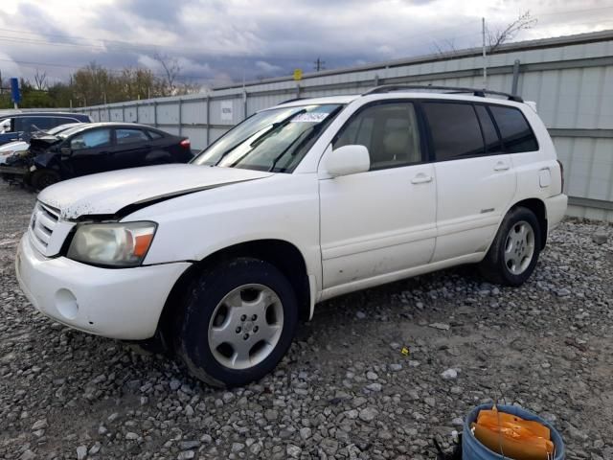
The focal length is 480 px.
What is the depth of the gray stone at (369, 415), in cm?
261.9
